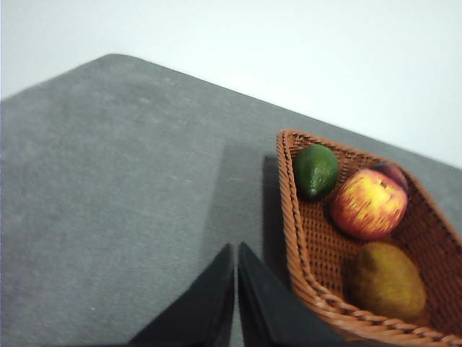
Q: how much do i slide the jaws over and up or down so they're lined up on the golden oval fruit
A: Right by 0.117 metres; down by 0.098 metres
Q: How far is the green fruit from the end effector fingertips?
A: 0.270 metres
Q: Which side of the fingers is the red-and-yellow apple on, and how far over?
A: Right by 0.131 metres
